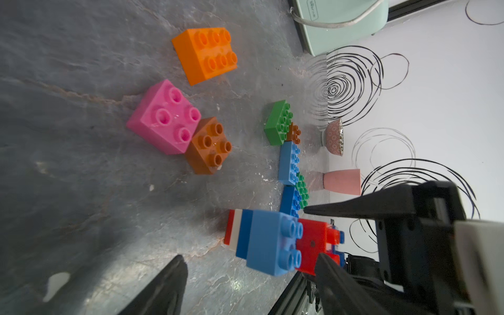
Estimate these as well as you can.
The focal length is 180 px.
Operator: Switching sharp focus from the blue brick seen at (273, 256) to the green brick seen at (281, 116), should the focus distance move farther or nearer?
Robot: farther
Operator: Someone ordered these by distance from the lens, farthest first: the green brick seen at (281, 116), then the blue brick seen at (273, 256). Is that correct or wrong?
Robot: correct
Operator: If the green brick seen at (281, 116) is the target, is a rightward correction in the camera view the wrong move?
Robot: no
